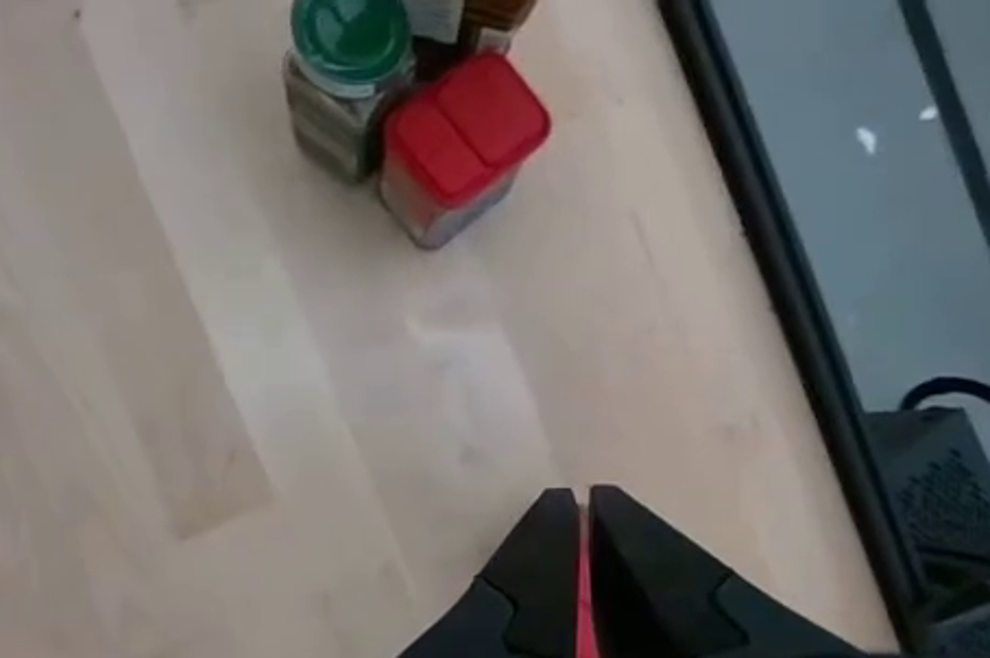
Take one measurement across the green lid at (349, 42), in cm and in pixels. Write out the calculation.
True size ≈ 4.1 cm
Opposite edges: (295, 42), (408, 42)
Size in pixels = 408 − 295 = 113 px
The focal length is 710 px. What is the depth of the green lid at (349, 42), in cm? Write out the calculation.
Distance from the camera = focal length × true size / size in pixels = 710 × 4.1 / 113 = 25.8 cm
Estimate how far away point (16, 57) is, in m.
0.33
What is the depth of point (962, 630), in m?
0.40
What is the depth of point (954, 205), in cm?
151.7
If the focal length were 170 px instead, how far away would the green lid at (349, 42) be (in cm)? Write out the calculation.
Distance from the camera = focal length × true size / size in pixels = 170 × 4.1 / 113 = 6.2 cm
